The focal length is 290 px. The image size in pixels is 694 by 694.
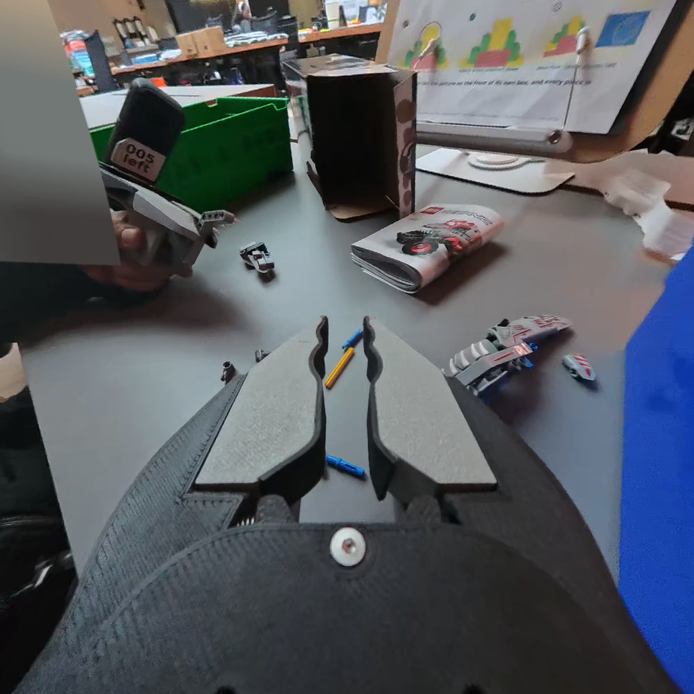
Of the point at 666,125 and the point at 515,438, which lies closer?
the point at 515,438

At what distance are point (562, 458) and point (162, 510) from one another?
192 mm

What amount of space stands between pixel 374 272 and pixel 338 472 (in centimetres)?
20.1

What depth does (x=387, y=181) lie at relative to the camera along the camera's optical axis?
15.95 inches

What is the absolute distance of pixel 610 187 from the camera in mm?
343

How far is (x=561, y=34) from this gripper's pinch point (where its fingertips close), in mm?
393

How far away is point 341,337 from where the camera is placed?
246mm

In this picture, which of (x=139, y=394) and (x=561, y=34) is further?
(x=561, y=34)

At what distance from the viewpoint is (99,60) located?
7.688 ft

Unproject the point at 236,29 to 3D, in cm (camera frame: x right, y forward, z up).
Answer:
(-103.4, 273.4, 297.9)

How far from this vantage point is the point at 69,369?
0.257 meters

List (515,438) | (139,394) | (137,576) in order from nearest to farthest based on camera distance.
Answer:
(137,576)
(515,438)
(139,394)

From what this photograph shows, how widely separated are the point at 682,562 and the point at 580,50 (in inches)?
16.30

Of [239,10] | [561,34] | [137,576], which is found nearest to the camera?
[137,576]

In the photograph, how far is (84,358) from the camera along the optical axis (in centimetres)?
26.4

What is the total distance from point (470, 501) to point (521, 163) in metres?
0.534

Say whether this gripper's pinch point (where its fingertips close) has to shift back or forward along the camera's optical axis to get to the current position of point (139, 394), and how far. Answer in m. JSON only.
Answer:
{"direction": "forward", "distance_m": 0.076}

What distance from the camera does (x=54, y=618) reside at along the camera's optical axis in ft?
0.573

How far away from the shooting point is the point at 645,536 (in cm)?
11.8

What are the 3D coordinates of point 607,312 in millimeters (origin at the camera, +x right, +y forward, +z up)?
(208, 232, 28)

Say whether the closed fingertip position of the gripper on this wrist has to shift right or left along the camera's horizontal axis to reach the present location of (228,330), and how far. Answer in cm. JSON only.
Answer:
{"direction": "left", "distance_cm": 10.9}

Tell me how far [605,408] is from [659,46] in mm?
334

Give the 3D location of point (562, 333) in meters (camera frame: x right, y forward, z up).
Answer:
(0.165, 0.223, 0.010)

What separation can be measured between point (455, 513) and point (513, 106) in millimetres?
431

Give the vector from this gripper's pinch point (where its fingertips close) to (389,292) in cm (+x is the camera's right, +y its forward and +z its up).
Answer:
(4.1, 12.6, 3.8)

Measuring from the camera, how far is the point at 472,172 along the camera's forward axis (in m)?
0.444

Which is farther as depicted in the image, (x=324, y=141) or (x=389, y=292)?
(x=324, y=141)
